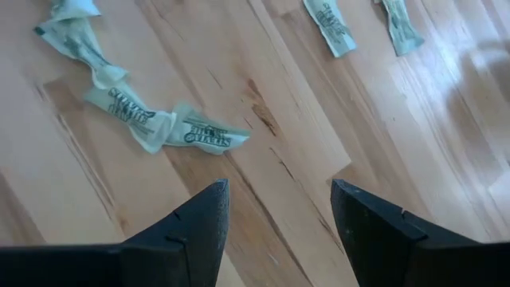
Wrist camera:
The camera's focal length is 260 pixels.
1. Can you confirm the green packet seen at (201, 132) lies to the right of the end effector? (Y/N)
N
2. how far is the green-and-white packet seen at (337, 29) in front of gripper along the direction its pointing
I need it in mm.
166
3. To aim the TCP right at the green-and-white packet seen at (337, 29), is that up or down in the image?
up
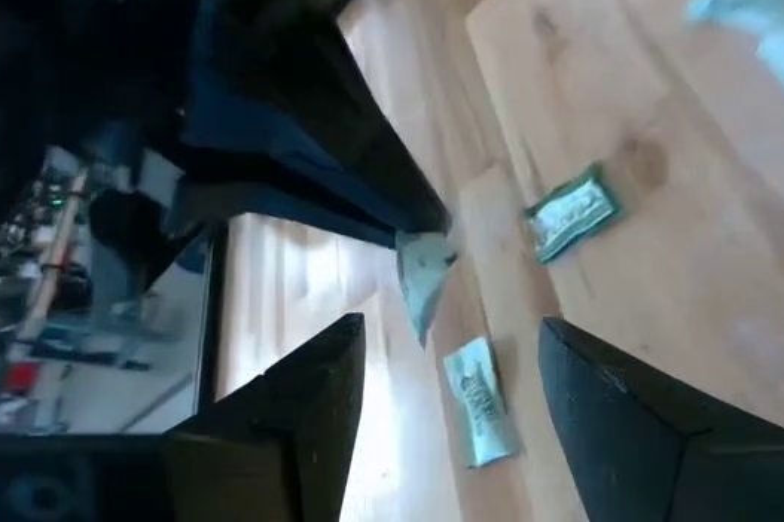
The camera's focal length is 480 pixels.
4. Can you confirm the green packet seen at (576, 211) lies to the right of the end effector? (Y/N)
Y
5. how far is the green packet seen at (576, 211) in front of gripper along the direction its pointing
I need it in mm.
135
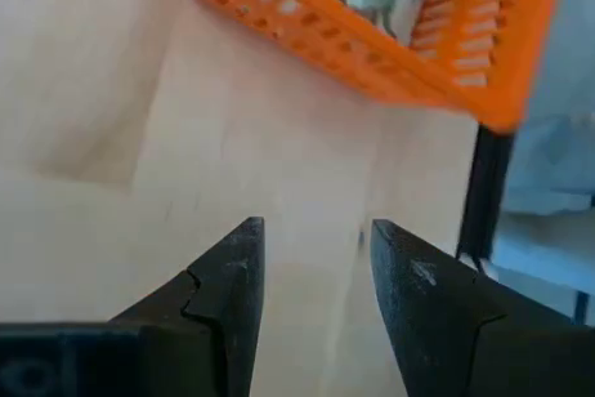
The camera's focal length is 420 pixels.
6. Can you confirm the orange bin seen at (464, 68) lies to the right of the end effector? (Y/N)
Y
7. how far is the orange bin seen at (464, 68) in front of gripper along the direction its pointing
I need it in mm.
43
